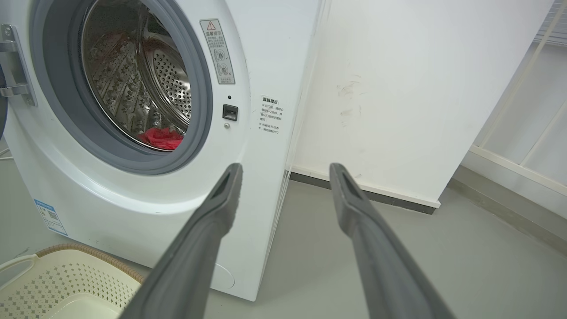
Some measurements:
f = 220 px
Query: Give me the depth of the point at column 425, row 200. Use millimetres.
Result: 961 millimetres
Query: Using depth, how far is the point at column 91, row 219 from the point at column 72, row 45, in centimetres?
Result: 38.0 centimetres
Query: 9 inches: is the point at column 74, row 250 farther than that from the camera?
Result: yes
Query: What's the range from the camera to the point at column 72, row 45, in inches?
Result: 15.7 inches
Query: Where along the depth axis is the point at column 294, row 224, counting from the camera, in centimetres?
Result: 81.5 centimetres
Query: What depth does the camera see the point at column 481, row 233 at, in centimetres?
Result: 93.2 centimetres
